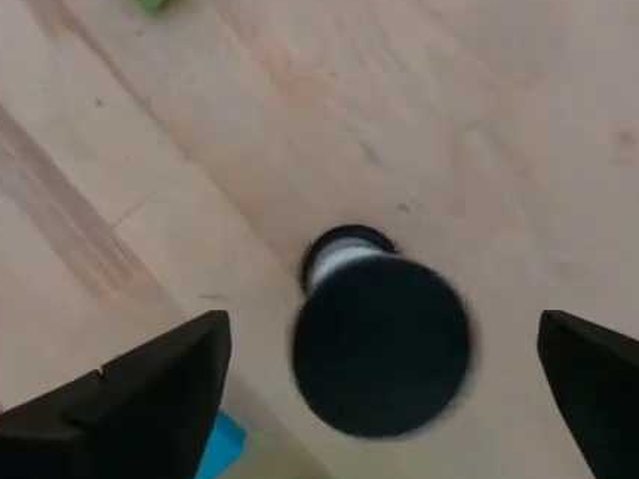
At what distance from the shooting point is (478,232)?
21.8 centimetres

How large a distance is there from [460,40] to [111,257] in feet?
0.59

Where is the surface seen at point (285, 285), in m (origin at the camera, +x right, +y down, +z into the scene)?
(-0.015, 0.021, 0.221)

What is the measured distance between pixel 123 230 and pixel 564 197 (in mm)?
199

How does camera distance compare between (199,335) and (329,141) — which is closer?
(199,335)

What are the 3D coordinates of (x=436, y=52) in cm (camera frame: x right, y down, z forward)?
(5.1, -8.1, 20.8)

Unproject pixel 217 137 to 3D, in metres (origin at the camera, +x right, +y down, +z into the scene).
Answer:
(-0.044, -0.044, 0.212)

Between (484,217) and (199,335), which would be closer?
(199,335)

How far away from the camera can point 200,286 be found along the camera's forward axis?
0.723 feet

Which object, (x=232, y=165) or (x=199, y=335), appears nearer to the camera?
(x=199, y=335)

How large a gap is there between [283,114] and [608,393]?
16.6cm

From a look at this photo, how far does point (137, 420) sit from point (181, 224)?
15.5 cm

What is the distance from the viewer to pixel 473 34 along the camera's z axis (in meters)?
0.21

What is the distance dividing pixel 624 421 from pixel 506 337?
0.503ft

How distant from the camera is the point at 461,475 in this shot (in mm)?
234

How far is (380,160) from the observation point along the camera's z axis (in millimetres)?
214

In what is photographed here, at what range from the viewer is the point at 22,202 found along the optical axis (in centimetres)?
21.5

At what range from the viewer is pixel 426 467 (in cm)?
23.3

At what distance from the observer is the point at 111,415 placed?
63 millimetres

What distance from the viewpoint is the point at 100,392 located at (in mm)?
68

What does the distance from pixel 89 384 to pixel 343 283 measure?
0.182 feet
